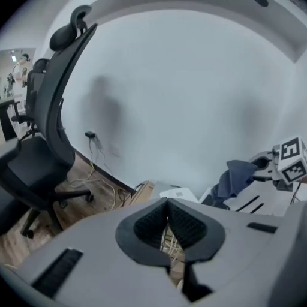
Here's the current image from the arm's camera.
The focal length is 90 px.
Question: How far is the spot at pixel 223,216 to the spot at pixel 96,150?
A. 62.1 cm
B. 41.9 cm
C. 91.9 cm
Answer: C

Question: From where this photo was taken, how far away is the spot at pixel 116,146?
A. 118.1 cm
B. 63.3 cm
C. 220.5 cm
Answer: B

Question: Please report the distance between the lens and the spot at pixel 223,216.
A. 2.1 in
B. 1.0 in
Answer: A

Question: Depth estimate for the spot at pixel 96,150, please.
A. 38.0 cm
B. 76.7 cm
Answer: B

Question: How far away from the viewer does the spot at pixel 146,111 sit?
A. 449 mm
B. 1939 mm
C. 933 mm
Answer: A

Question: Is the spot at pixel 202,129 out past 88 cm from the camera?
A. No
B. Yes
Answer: A

